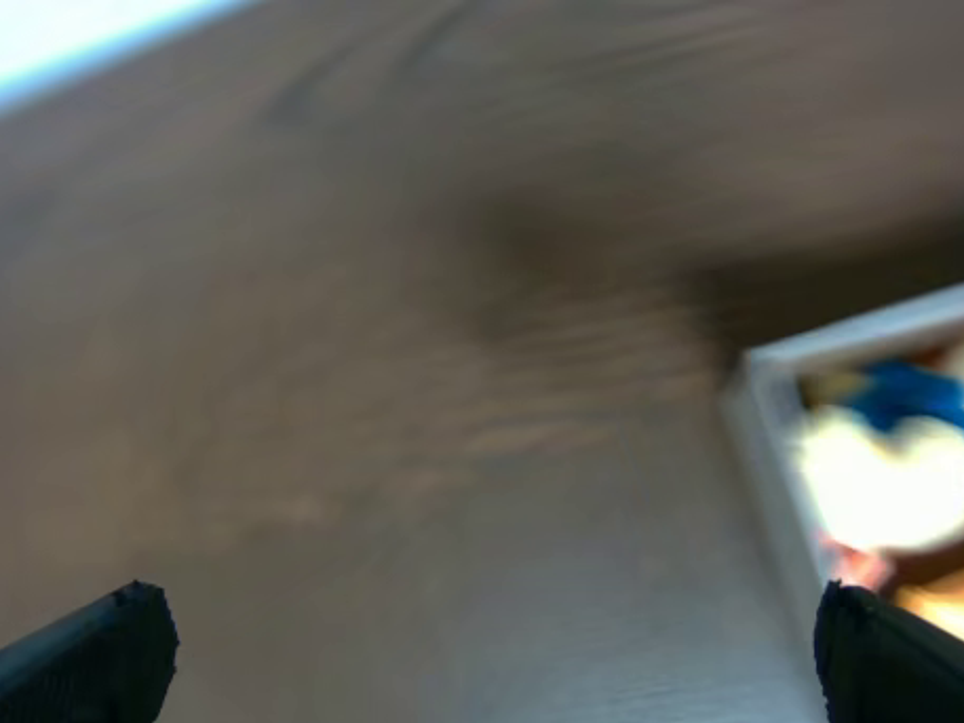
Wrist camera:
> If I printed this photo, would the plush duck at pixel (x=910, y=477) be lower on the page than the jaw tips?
no
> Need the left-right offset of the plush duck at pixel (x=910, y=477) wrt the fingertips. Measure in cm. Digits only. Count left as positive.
-19.3
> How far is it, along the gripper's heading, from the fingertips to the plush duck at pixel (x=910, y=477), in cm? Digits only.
18.9
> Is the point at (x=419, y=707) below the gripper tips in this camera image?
yes
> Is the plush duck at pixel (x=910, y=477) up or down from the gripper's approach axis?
down
